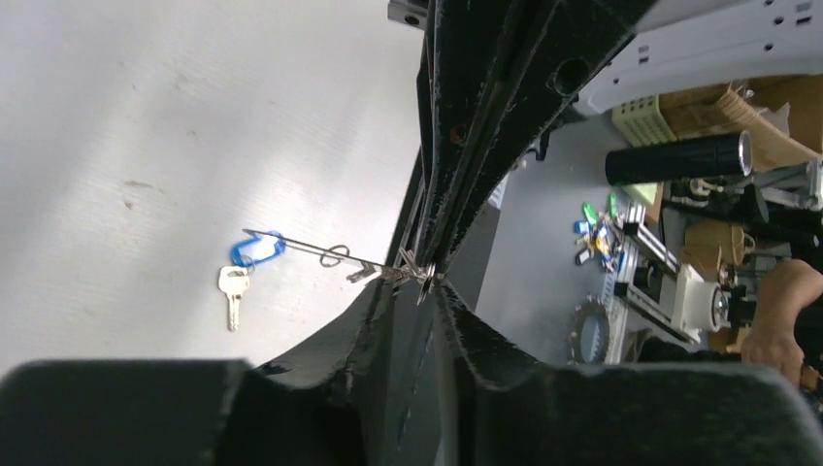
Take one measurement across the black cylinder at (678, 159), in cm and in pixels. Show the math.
True size ≈ 6.3 cm
Endpoints: (677, 141), (680, 178)
Apparent size = sqrt((680 - 677)^2 + (178 - 141)^2) = 37 px
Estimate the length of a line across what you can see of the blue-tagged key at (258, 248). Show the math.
True size ≈ 4.6 cm
Endpoints: (231, 259), (281, 239)
Apparent size = sqrt((281 - 231)^2 + (259 - 239)^2) = 54 px
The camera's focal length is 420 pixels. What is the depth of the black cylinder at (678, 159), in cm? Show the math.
Depth = focal length * true size / apparent size = 420 * 6.3 / 37 = 71.5 cm
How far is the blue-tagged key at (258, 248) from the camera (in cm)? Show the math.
Depth = focal length * true size / apparent size = 420 * 4.6 / 54 = 35.8 cm
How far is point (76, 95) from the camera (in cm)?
28.6
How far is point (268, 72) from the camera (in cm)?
37.4
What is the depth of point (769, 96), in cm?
81.9
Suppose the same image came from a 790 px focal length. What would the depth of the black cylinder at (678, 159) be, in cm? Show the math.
Depth = focal length * true size / apparent size = 790 * 6.3 / 37 = 134.5 cm
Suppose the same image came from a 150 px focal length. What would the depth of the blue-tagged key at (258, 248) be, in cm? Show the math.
Depth = focal length * true size / apparent size = 150 * 4.6 / 54 = 12.8 cm
